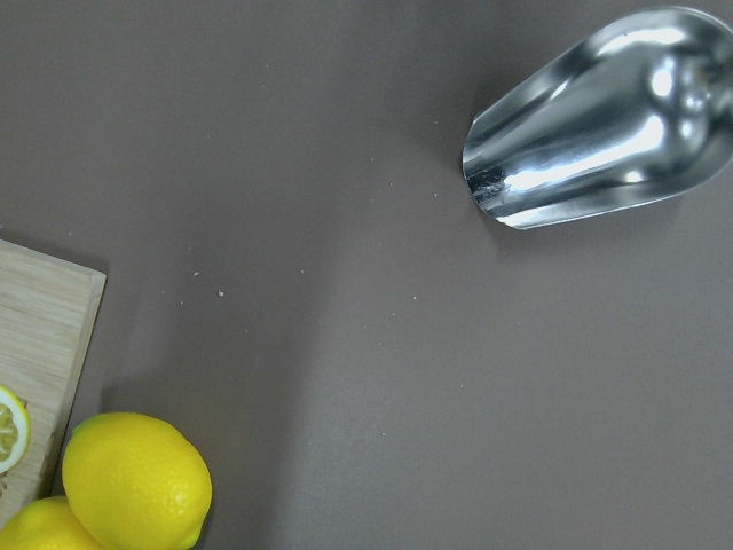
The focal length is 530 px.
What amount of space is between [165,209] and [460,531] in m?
0.270

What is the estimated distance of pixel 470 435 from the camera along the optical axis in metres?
0.326

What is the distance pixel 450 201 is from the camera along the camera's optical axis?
31.8 centimetres

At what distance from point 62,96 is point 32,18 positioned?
50 millimetres

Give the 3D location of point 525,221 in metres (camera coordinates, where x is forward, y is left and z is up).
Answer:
(0.309, -0.092, 0.030)

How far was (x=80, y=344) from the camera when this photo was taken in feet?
1.040

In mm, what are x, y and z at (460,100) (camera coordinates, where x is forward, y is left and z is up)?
(315, -55, 103)

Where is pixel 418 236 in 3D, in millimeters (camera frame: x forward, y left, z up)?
(320, -31, 22)

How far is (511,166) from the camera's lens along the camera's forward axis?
1.002 ft

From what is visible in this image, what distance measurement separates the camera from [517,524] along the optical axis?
329 mm

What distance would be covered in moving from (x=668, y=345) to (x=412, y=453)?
169 millimetres

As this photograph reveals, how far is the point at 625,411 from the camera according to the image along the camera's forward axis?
32.4 centimetres

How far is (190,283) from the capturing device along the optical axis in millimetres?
325

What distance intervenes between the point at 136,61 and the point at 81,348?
0.176 meters

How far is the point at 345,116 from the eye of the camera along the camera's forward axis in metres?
0.317

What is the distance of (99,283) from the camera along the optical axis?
0.318 metres

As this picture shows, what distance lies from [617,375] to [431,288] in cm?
12.6

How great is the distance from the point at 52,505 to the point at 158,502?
0.236 ft
